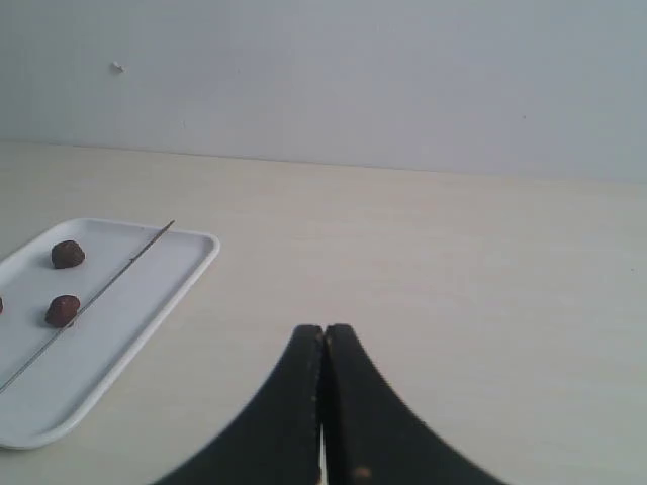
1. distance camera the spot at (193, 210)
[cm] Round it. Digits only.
59
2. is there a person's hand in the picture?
no, there isn't
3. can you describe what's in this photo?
a white tray holding a thin stick and some small dark brown round things sits at the left of a mostly empty table, with a pale wall behind and a dark gripper at the bottom.
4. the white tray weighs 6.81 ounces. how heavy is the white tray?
the white tray weighs 6.81 ounces.
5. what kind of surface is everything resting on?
it's a pale, light wood-coloured tabletop.
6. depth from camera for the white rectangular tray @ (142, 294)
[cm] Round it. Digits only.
45
